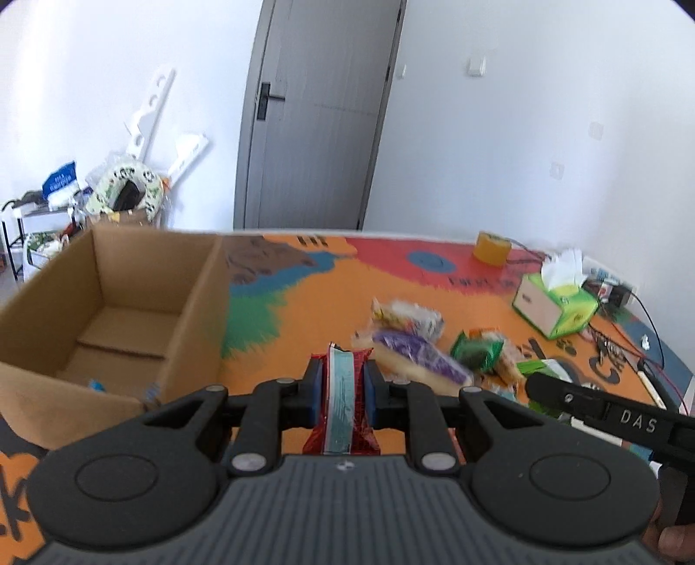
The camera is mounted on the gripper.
Tell me how far into the scene the red snack packet located at (x=341, y=403) sits, measured from the camera.
Answer:
121 mm
Tell me how far into the scene point (x=370, y=67) sits, measured from the camera.
Answer:
1640 mm
Tell me how far into the scene the green tissue box located at (x=556, y=304) sits, measured from the camera.
Answer:
388 mm
Tell me how far into the scene the orange printed table mat located at (x=303, y=322) sits, measured from the camera.
Answer:
357 mm
Tell me how far into the scene the open cardboard box located at (x=104, y=304) sits, measured from the camera.
Answer:
288 mm
Tell me how far into the scene point (x=318, y=280) sits, measured from the camera.
Answer:
447 mm
